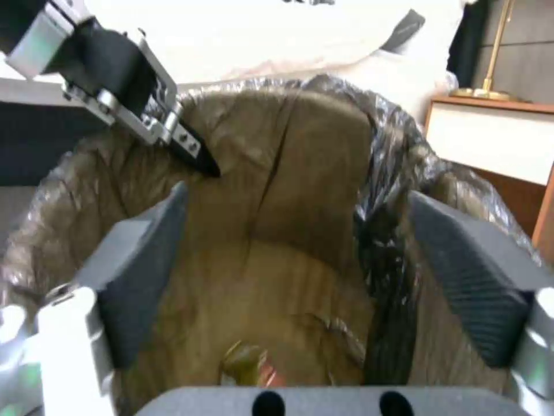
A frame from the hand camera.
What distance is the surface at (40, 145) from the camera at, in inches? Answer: 20.9 inches
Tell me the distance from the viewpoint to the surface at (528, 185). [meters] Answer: 0.803 meters
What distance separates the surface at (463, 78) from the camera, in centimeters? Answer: 114.7 centimeters
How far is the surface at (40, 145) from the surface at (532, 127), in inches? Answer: 47.1 inches
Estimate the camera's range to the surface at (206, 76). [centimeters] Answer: 59.2 centimeters
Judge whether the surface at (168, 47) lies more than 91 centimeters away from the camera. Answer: No
